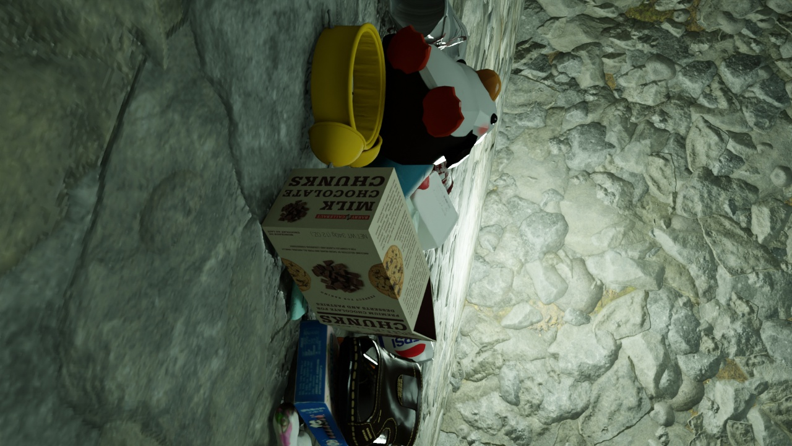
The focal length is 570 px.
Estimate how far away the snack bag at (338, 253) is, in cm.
52.5
